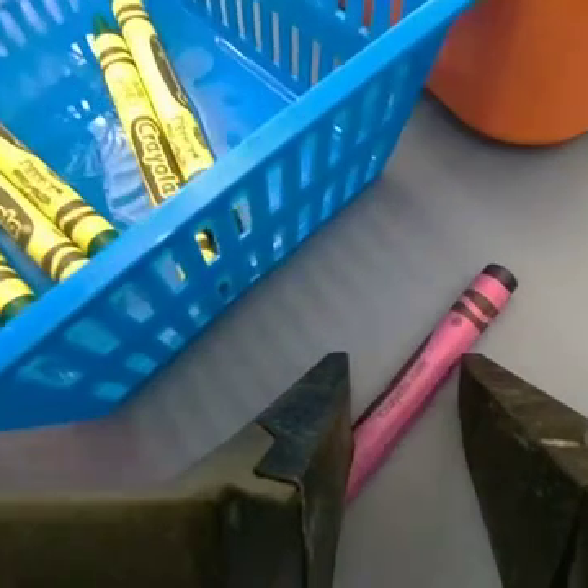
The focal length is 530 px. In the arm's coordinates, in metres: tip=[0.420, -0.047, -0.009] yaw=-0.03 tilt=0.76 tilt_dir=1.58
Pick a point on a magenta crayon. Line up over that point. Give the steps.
Magenta crayon: at (432, 353)
Spot straight below the gripper: (408, 385)
Error right in the picture ≈ 0.005 m
Error up in the picture ≈ 0.003 m
Picture right, in the arm's axes = (cos(yaw), sin(yaw)) = (cos(-0.03), sin(-0.03)) = (1.000, -0.030)
Picture up, in the arm's axes = (-sin(yaw), cos(yaw)) = (0.030, 1.000)
Move = error right * picture right + error up * picture up = 0.005 * (1.000, -0.030) + 0.003 * (0.030, 1.000) = (0.005, 0.003) m
New position = tip + move = (0.420, -0.047) + (0.005, 0.003) = (0.425, -0.044) m
Length of the move = sqrt(0.005^2 + 0.003^2) = 0.006 m
Lined up already (within 0.02 m)? 0.006 < 0.02, so yes
